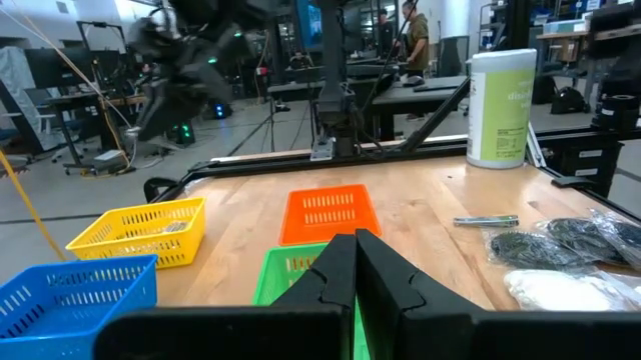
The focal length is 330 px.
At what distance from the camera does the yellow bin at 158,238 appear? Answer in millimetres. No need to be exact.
402 mm.
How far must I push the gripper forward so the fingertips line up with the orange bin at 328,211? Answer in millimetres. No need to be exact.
349 mm.
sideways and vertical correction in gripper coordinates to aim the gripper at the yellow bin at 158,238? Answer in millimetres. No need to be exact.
Left by 216 mm; down by 146 mm.
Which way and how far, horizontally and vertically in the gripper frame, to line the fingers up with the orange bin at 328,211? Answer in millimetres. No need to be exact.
Left by 4 mm; down by 151 mm.
